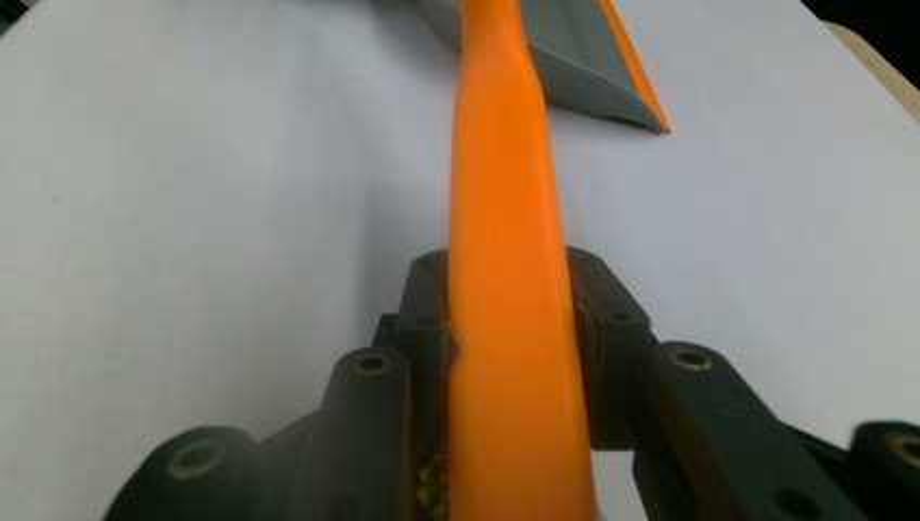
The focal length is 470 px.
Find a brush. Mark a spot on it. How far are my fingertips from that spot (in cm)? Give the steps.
Where the fingertips would meet: pixel (496, 287), depth ≈ 11.2 cm
Brush: pixel (504, 218), depth ≈ 8.9 cm
Ahead = object depth − fingertip depth = 8.9 − 11.2 = -2.3 cm
Right of the fingertips ≈ 0.0 cm
Down from the fingertips ≈ -1.4 cm
Distance = √(ahead² + right² + down²) = √((-2.3)² + 0.0² + (-1.4)²) = 2.7 cm
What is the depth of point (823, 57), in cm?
34.8
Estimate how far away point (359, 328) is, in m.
0.14
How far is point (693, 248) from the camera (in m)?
0.19
